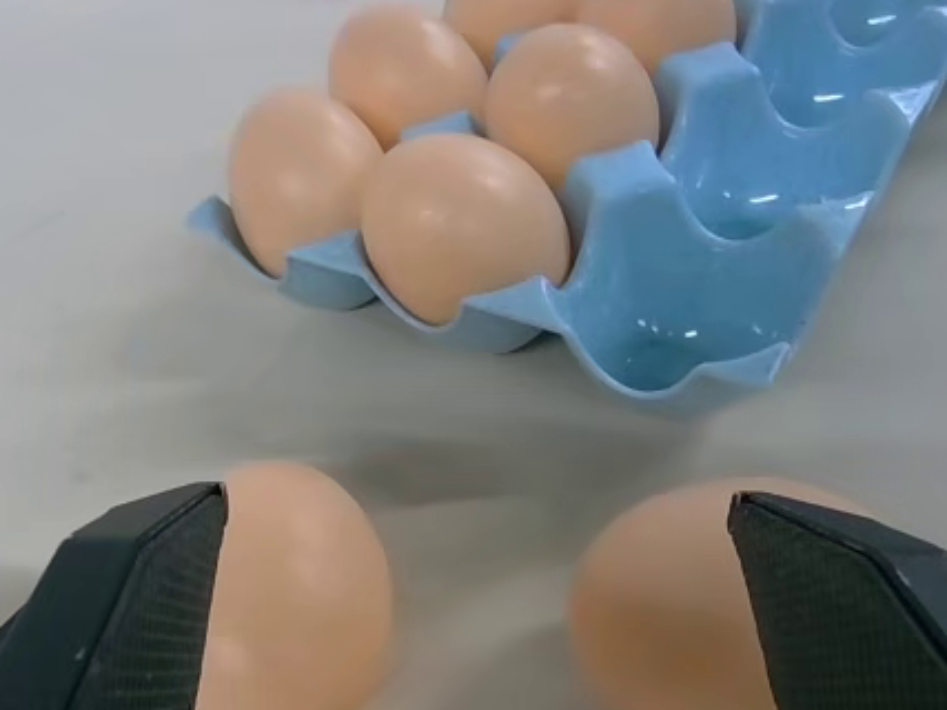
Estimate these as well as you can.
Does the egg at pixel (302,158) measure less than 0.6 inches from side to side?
No

